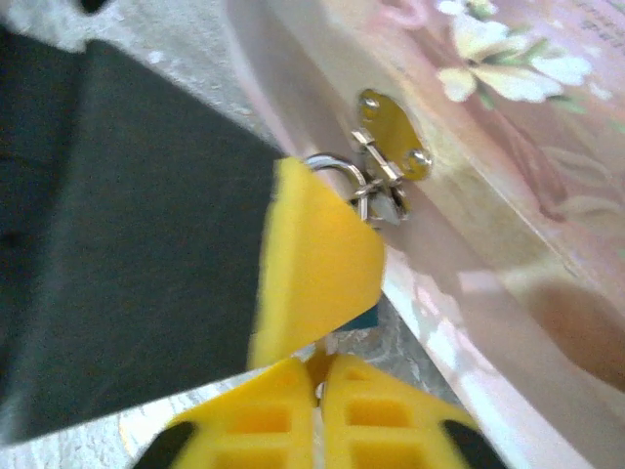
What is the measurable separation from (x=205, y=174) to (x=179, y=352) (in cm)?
2.8

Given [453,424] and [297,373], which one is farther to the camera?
[297,373]

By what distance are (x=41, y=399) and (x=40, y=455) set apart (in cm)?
19.5

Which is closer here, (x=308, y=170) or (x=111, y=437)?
(x=308, y=170)

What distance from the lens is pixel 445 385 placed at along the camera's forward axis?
16.7 cm

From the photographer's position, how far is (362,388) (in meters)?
0.075

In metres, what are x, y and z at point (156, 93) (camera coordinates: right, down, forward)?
(-0.024, -0.022, 0.058)

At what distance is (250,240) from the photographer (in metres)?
0.062

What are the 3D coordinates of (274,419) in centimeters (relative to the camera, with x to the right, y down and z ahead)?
(-0.7, 3.5, 7.2)

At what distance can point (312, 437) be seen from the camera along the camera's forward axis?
6.0 cm

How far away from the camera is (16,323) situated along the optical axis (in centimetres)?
5.7

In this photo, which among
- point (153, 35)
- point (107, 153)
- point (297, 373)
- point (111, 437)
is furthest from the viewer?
point (153, 35)

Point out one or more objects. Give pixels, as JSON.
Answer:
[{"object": "pink pouch", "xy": [508, 147]}]

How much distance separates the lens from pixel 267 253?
0.063m

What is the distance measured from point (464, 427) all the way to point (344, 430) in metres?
0.019

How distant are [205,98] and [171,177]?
20.3 cm

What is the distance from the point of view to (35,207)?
0.057 metres

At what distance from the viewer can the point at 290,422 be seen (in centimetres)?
6.5
